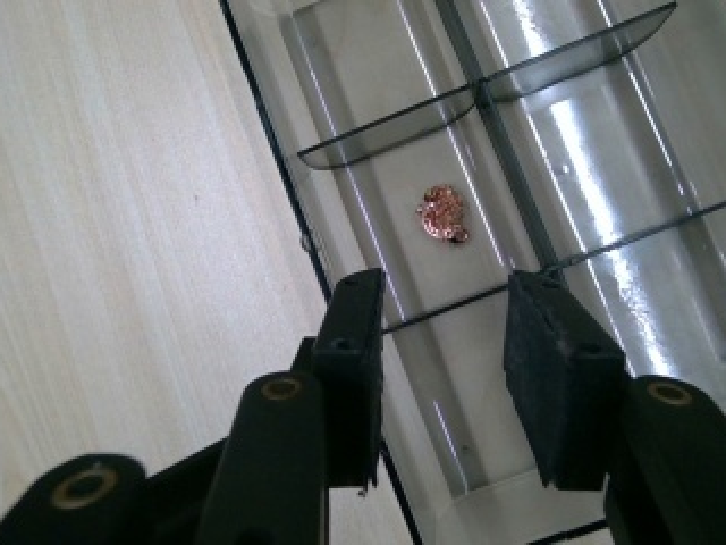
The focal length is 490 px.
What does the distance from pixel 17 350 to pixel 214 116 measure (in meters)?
0.114

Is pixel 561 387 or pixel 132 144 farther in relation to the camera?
pixel 132 144

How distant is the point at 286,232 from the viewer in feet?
0.581

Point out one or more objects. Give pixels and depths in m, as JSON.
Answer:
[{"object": "box", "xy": [280, 157], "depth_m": 0.131}]

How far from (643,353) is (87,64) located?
0.225 meters

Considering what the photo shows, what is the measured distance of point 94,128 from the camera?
0.191 m

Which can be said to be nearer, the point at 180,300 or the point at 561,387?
the point at 561,387

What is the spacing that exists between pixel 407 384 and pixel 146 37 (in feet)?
0.526

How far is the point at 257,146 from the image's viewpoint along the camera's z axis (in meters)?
0.181

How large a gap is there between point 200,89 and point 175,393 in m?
0.111

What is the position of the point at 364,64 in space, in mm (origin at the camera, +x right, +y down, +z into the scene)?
(1, -73, 174)

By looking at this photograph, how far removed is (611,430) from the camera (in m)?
0.068

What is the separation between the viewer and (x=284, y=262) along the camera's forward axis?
0.580ft

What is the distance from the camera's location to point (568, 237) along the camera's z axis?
0.525 feet

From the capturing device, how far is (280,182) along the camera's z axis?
17.8 cm

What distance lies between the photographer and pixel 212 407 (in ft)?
0.586

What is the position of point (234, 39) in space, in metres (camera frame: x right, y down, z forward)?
(-0.034, -0.063, 0.135)

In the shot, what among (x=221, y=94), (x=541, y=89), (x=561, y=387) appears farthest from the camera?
(x=221, y=94)
